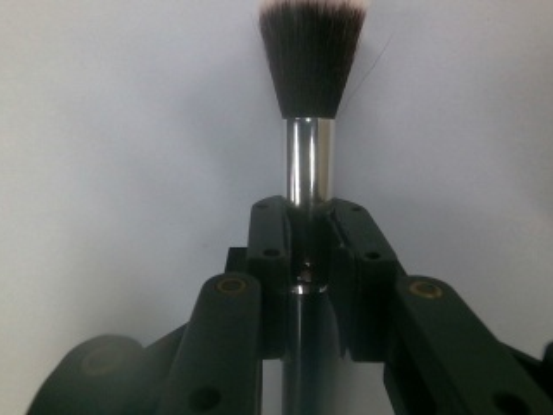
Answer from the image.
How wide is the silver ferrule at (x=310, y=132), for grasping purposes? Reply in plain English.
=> The silver ferrule at (x=310, y=132) has a width of 0.010 meters.
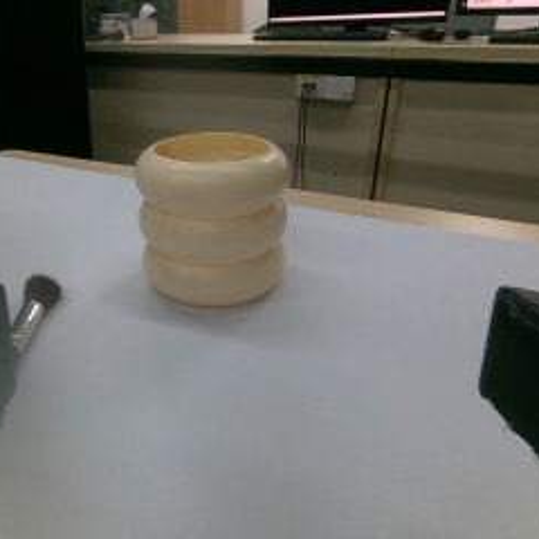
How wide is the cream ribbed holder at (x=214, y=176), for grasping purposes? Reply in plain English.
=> The cream ribbed holder at (x=214, y=176) has a width of 0.096 meters.
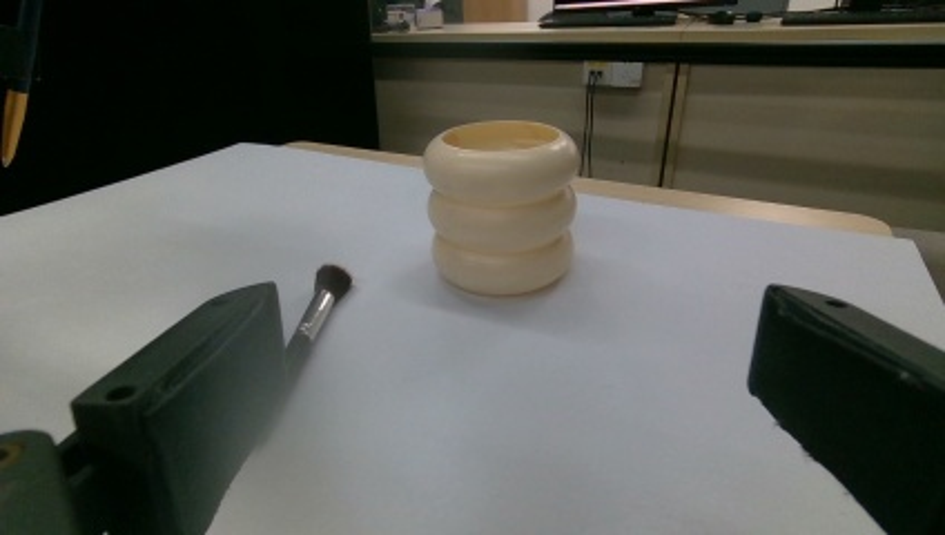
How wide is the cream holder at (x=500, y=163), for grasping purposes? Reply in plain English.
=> The cream holder at (x=500, y=163) has a width of 0.097 meters.
